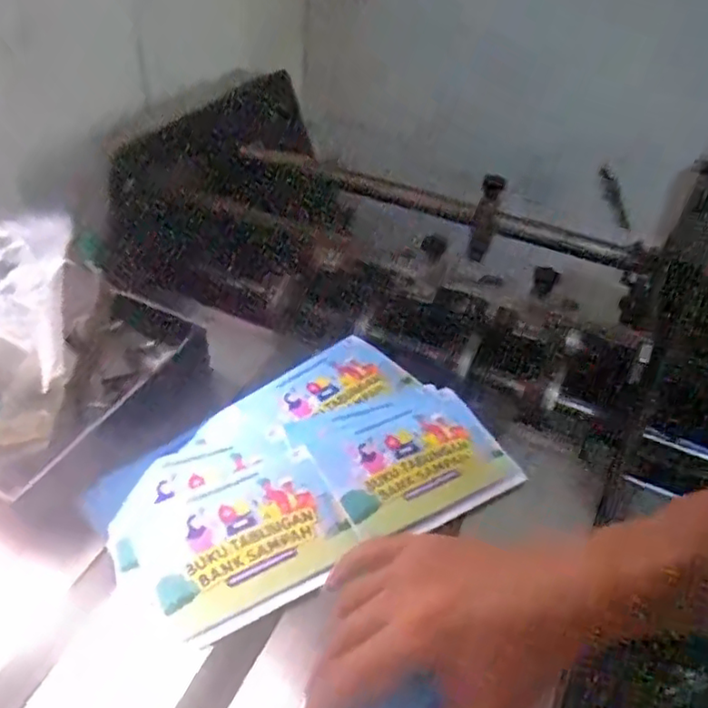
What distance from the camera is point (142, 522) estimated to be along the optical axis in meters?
0.500

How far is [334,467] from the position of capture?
541 mm

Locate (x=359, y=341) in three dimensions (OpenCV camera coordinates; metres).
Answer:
(0.006, -0.013, 0.667)

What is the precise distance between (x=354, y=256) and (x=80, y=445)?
0.310 metres

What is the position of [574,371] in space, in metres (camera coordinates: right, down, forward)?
(0.215, 0.017, 0.632)

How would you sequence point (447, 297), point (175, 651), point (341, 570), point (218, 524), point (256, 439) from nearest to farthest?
point (341, 570) → point (175, 651) → point (218, 524) → point (256, 439) → point (447, 297)

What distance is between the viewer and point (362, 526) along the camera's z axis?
19.95 inches

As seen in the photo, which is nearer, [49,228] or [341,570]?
[341,570]

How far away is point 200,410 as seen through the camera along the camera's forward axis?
60.4 centimetres

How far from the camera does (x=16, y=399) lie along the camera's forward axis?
1.651 feet

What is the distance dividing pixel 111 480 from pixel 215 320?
229 millimetres

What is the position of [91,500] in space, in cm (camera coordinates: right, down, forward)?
(-20.8, 11.6, 51.3)

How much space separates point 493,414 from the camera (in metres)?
0.681

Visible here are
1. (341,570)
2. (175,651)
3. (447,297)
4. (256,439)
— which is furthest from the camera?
(447,297)

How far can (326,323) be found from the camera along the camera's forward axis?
0.722 m

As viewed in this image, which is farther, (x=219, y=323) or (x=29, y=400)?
(x=219, y=323)

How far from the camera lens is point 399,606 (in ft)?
1.014

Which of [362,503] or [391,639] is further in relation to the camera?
[362,503]

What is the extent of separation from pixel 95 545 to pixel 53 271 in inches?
9.43

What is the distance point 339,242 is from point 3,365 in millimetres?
323

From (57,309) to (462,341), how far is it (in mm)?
380

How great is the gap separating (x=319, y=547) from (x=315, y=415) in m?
0.138

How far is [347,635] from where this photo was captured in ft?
1.006
